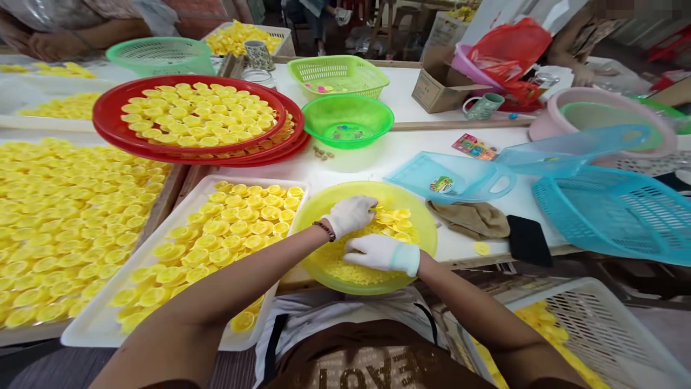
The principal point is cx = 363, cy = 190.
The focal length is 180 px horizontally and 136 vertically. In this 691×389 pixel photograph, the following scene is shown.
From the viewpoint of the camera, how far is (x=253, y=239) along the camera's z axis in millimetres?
352

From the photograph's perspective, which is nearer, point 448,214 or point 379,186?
point 379,186

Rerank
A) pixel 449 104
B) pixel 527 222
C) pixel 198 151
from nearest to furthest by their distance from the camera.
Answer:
pixel 198 151 < pixel 527 222 < pixel 449 104

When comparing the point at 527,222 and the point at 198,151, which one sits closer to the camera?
the point at 198,151

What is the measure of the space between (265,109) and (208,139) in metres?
0.181

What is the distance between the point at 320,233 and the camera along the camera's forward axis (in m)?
0.280

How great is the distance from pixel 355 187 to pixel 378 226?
13.1 centimetres

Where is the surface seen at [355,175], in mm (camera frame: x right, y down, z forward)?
(-23, -61, 530)

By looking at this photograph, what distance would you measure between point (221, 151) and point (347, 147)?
0.305 m

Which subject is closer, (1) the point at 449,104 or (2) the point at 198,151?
(2) the point at 198,151

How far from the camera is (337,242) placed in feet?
1.253

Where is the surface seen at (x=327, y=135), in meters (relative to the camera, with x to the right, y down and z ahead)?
(-0.126, -0.256, 0.619)

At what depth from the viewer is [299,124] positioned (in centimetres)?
49.0

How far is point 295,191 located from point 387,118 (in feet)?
1.305

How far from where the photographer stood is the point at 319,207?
0.380m

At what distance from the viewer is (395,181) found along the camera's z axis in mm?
514

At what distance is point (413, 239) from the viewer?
0.382 metres

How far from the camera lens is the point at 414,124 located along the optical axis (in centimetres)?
66.4

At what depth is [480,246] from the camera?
445mm

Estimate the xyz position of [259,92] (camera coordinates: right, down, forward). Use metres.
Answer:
(-0.285, -0.361, 0.487)

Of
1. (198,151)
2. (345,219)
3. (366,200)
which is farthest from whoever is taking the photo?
(198,151)

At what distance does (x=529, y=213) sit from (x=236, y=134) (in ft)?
2.667

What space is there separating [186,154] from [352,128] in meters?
0.469
